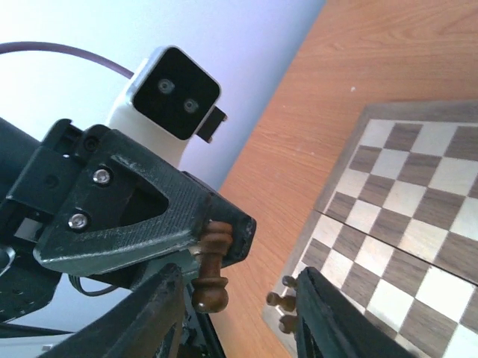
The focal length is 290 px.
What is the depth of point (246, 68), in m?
0.64
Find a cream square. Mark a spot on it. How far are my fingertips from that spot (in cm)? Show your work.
Where the fingertips would meet: at (243, 277), depth ≈ 9.6 cm
Cream square: at (445, 292), depth ≈ 20.7 cm
Forward = object depth − fingertip depth = 20.7 − 9.6 = 11.1 cm
Right of the fingertips ≈ 14.7 cm
Down from the fingertips ≈ 5.0 cm
Straight-line distance = √(forward² + right² + down²) = √(11.1² + 14.7² + 5.0²) = 19.1 cm
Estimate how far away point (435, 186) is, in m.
0.24
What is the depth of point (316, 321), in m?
0.07
